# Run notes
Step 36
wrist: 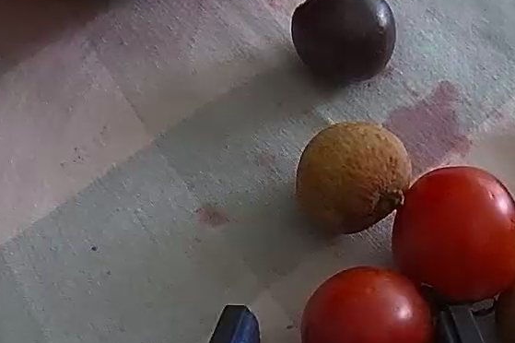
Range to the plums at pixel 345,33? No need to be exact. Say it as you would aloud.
sixteen centimetres
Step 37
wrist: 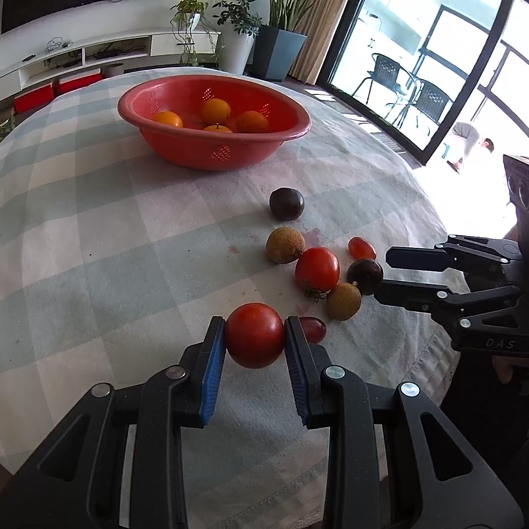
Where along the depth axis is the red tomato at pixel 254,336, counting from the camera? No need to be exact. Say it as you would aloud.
eleven centimetres
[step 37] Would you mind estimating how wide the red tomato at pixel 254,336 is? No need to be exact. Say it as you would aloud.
three centimetres
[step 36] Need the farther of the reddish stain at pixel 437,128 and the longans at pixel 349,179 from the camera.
the reddish stain
